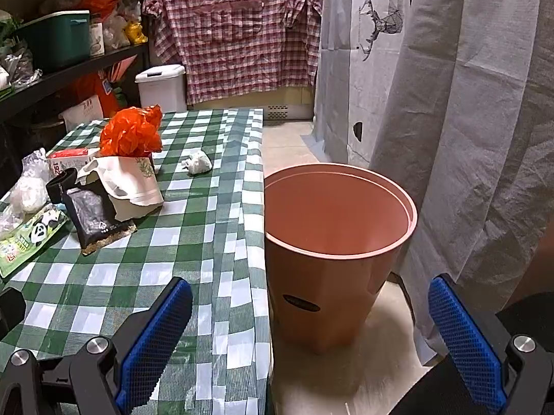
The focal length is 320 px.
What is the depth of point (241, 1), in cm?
120.4
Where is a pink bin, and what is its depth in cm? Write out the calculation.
Pixel: (338, 188)
Edges: (340, 164), (340, 345)
Apparent size = 345 - 164 = 181 px
Physical size ~ 32.5 cm
Distance = focal length * physical size / apparent size = 320 * 32.5 / 181 = 57.5 cm
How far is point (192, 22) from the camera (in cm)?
120.1
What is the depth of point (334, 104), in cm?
109.7
